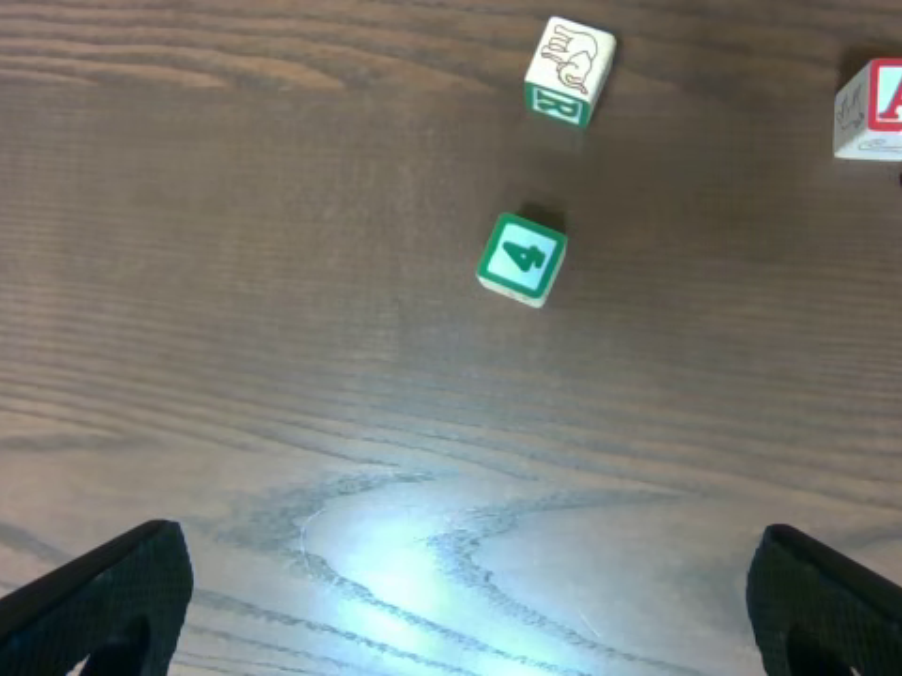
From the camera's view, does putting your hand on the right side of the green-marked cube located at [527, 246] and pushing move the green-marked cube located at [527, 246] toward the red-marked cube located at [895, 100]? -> No
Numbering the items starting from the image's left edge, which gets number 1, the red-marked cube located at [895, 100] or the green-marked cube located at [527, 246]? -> The green-marked cube
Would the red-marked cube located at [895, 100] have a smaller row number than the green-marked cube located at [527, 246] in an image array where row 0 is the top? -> Yes
